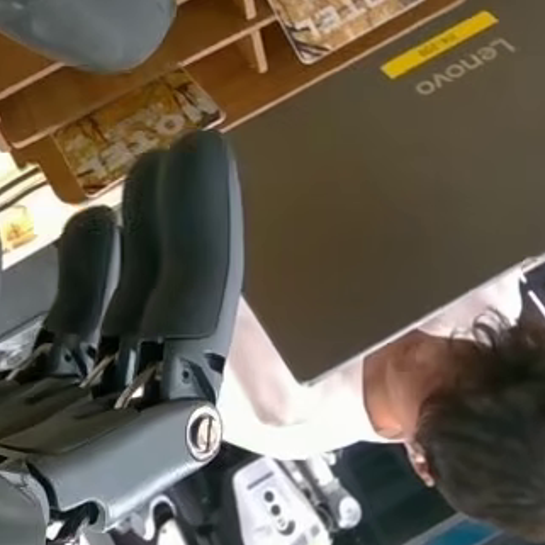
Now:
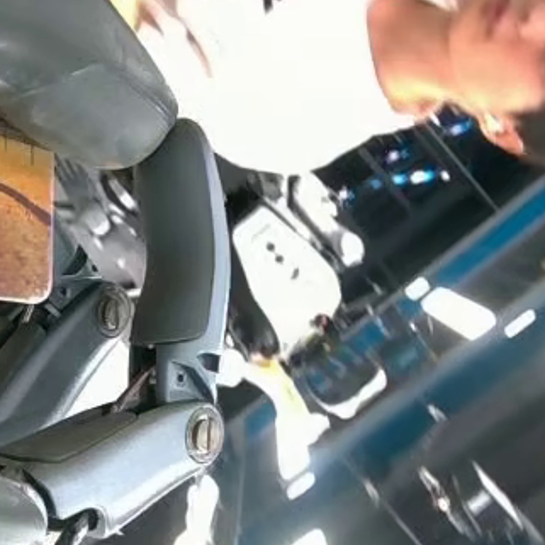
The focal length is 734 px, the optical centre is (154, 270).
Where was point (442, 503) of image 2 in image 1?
out of view
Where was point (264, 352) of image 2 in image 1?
out of view
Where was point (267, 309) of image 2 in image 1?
out of view
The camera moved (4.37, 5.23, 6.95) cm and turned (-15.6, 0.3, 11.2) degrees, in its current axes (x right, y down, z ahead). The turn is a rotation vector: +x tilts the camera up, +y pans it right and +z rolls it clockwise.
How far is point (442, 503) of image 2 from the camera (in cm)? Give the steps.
In image 1: out of view, so can't triangulate
Depth ≈ 207.4 cm
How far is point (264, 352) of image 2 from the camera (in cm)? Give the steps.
In image 1: out of view, so can't triangulate
Depth ≈ 208.3 cm
